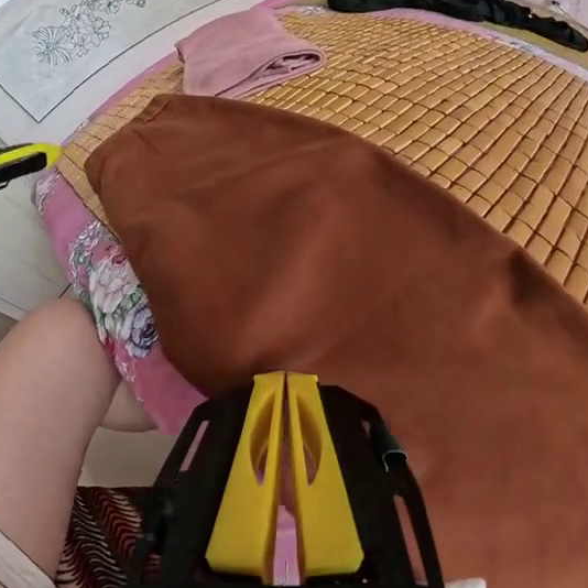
Q: What depth would a depth sensor at the camera report for the spot at pixel (444, 346) in cm? No need to be exact.
A: 20 centimetres.
Q: depth of the spot at pixel (500, 248)
Answer in cm. No need to be exact.
A: Around 22 centimetres.
Q: distance from the spot at pixel (500, 248) to the spot at pixel (395, 354) in cm? No need to be exact.
A: About 13 centimetres.
Q: Looking at this photo, what's the depth of the spot at pixel (395, 354) in cm? No need to be exact.
A: Roughly 20 centimetres.
Q: If I'm looking through this camera, how far away is the spot at pixel (363, 307) in cm? No need to be exact.
A: Maybe 22 centimetres.
Q: distance camera the spot at pixel (326, 486)
Answer in cm. No need to be exact.
A: That's 6 centimetres.
Q: Which is farther away in this picture, the spot at pixel (242, 490) or the spot at pixel (126, 346)?
A: The spot at pixel (126, 346) is more distant.
